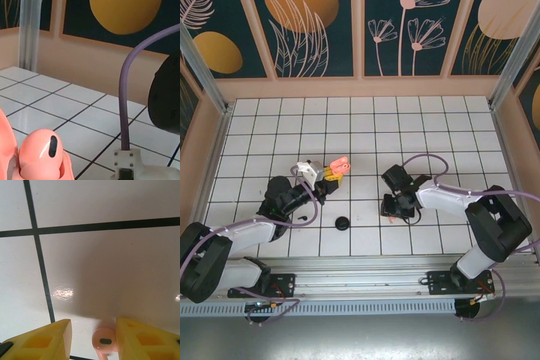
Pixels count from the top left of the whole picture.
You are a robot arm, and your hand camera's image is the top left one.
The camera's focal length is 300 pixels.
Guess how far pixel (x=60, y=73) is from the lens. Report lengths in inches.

That's 34.5 inches.

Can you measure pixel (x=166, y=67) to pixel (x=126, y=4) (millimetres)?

It comes to 566 millimetres.

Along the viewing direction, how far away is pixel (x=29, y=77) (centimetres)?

It's roughly 79.2 centimetres from the lens.

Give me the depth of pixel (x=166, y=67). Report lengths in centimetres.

Looks like 22.3 centimetres.

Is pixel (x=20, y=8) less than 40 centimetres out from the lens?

no

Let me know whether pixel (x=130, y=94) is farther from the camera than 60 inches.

no

